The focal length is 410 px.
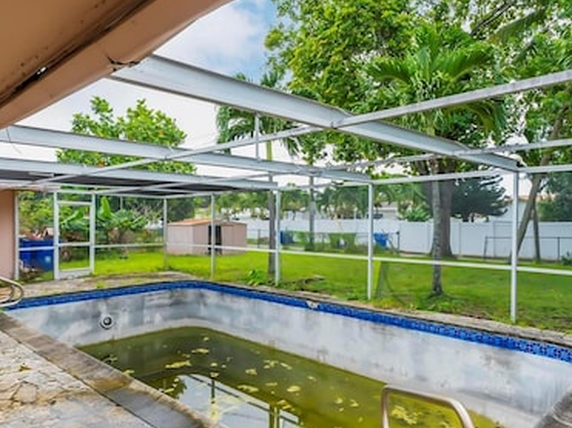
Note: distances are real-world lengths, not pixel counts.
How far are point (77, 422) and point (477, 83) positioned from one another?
693cm

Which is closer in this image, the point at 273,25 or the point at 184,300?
the point at 184,300

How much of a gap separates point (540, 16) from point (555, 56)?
108 inches

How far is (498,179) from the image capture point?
754 centimetres

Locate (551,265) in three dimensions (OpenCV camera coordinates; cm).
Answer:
(422, 84, 632)

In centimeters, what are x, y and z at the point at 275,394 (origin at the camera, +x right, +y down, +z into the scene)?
(-14, 250, 543)

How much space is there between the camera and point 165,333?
27.6ft

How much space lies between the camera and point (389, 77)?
5987 millimetres

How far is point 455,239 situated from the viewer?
7450 mm

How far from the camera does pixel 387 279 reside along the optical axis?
791cm

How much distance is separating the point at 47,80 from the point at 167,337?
7.03 meters

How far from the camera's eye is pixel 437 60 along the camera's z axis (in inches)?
226

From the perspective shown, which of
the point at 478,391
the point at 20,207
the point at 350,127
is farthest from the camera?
the point at 20,207

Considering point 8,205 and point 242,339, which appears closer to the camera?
point 242,339

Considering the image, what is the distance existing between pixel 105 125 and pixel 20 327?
14.8 m

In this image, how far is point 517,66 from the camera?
26.2ft

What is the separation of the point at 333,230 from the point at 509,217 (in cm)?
343

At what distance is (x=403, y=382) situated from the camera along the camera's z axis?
5.54m

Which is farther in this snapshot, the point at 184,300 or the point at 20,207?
the point at 20,207

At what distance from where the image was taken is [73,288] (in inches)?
339

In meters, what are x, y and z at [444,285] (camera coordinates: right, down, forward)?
(3.09, 1.42, 7.74)

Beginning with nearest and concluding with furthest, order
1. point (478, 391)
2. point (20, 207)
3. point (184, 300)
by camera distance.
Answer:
point (478, 391), point (184, 300), point (20, 207)

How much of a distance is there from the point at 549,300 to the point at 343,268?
13.3 ft
